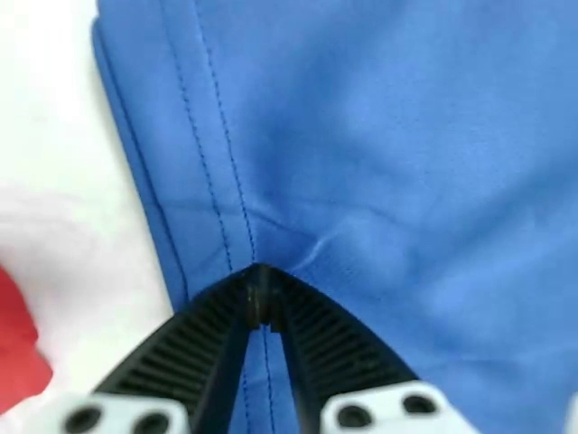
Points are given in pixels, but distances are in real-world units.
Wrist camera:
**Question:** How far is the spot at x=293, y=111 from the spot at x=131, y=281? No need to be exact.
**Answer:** 69 mm

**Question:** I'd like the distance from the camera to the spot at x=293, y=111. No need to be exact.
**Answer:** 108 mm

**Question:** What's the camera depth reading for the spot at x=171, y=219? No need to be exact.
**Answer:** 112 mm

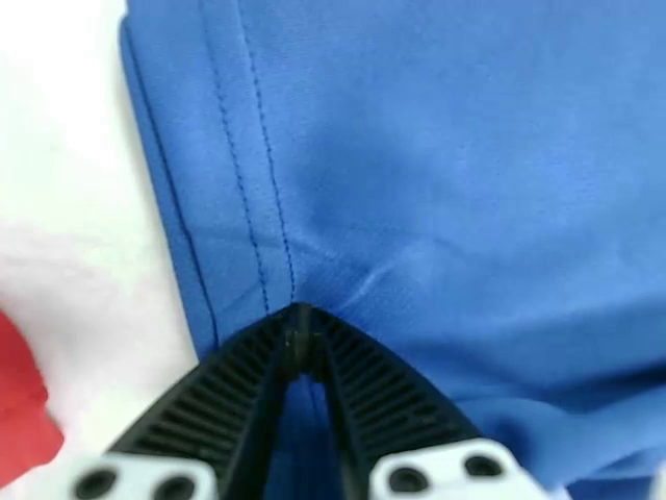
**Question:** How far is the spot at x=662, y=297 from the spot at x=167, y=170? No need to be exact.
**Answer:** 128 mm

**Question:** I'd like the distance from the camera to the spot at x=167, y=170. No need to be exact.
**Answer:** 106 mm

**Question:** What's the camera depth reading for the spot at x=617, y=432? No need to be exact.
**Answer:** 125 mm

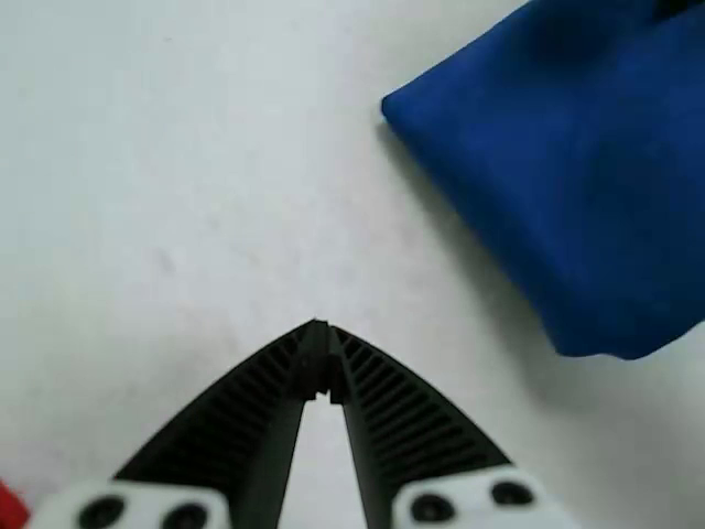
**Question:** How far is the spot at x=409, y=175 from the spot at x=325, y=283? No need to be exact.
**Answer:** 62 mm

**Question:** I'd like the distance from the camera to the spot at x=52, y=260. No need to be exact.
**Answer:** 237 mm

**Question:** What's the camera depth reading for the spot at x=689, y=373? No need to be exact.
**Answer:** 196 mm

